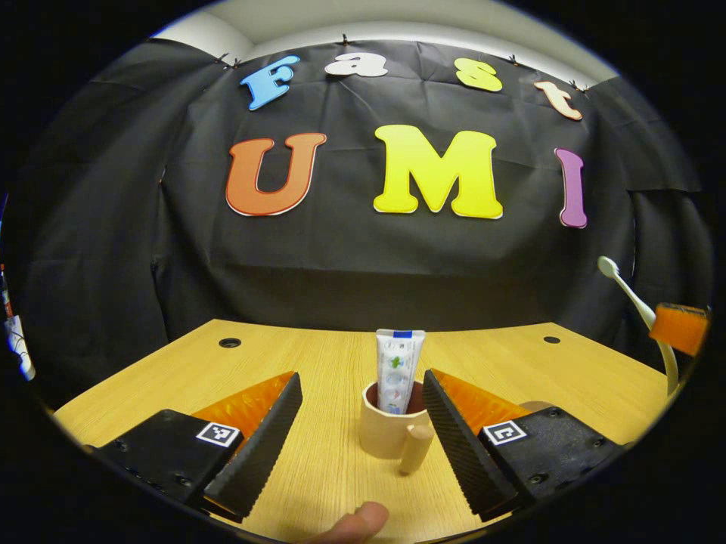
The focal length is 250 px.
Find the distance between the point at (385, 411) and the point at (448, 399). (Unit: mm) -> ~128 millimeters
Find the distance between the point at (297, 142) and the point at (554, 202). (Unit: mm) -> ~761 millimeters
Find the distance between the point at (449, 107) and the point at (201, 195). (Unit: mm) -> ~790 millimeters
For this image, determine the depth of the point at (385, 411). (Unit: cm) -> 19.7 centimeters or so.
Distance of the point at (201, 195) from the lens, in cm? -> 55.3 centimeters, roughly.
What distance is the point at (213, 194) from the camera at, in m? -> It's roughly 0.562 meters from the lens.
